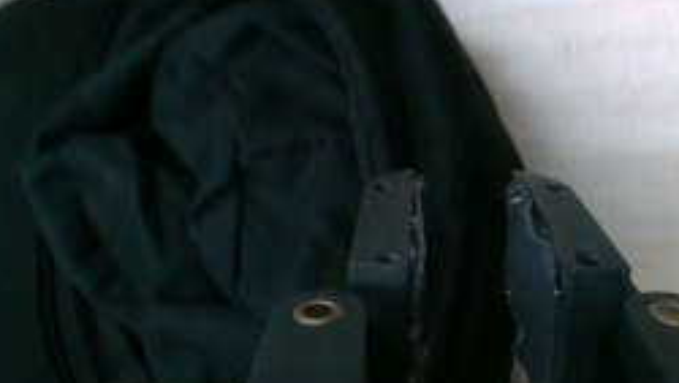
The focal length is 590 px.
Is pixel x=536, y=142 at less than 300 mm from the camera? yes
What is the depth value of pixel x=631, y=169? About 172 mm from the camera.
Tell me how far into the scene pixel x=617, y=207 sits, measured from the camera. Somewhere near 173 mm.
How much farther from the camera is pixel x=672, y=278 than pixel x=664, y=330? Pixel x=672, y=278 is farther by 97 mm.
Is pixel x=577, y=71 less than 500 mm from the camera? yes
How far into the scene is pixel x=503, y=20, counting from the camera? Depth: 206 mm.
